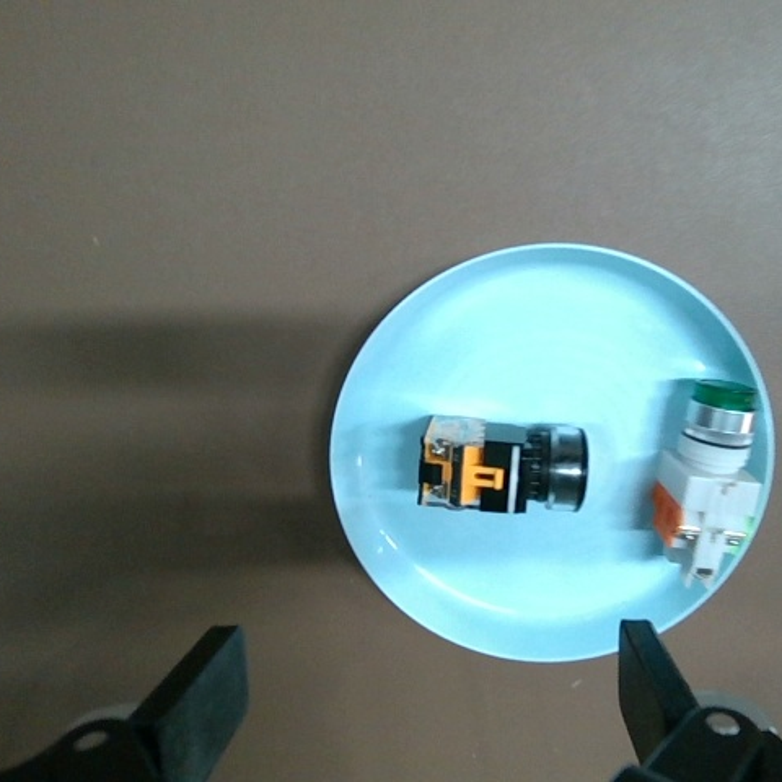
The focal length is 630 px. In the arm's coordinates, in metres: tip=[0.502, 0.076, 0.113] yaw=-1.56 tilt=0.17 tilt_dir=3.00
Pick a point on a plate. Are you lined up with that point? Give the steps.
Plate: at (588, 338)
Where the gripper would land: (455, 502)
Gap right in the picture ~ 0.056 m
Gap up in the picture ~ 0.058 m
Picture right, in the arm's axes = (cos(yaw), sin(yaw)) = (cos(-1.56), sin(-1.56)) = (0.011, -1.000)
Picture up, in the arm's axes = (-sin(yaw), cos(yaw)) = (1.000, 0.011)
Move = gap right * picture right + gap up * picture up = 0.056 * (0.011, -1.000) + 0.058 * (1.000, 0.011) = (0.059, -0.055) m
Goal = tip + move = (0.502, 0.076) + (0.059, -0.055) = (0.561, 0.021) m
Distance to move = sqrt(0.059**2 + (-0.055)**2) = 0.081 m
Lined up (within 0.02 m)? 0.081 >= 0.02, so no
